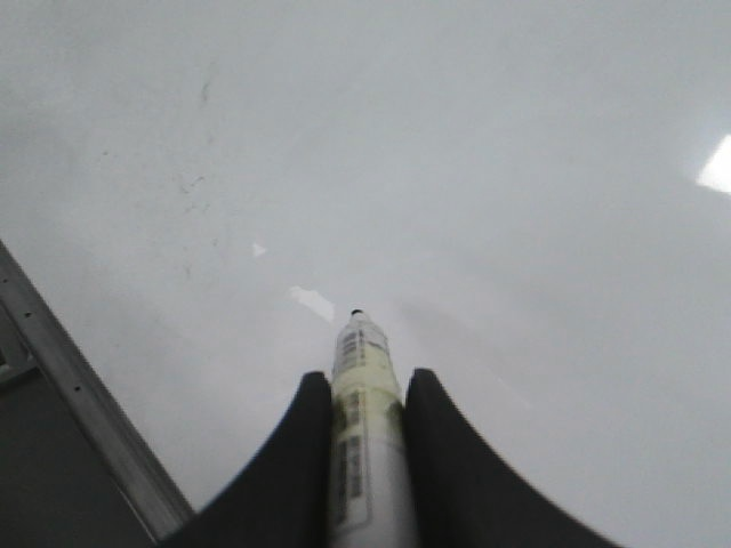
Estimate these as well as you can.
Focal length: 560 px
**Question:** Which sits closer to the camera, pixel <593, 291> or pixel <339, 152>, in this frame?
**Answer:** Pixel <593, 291>.

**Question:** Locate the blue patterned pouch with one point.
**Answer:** I don't see any blue patterned pouch in this image.

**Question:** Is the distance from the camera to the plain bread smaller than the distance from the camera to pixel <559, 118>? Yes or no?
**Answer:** The camera can't see the plain bread from here.

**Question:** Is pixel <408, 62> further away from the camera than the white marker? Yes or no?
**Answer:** Yes.

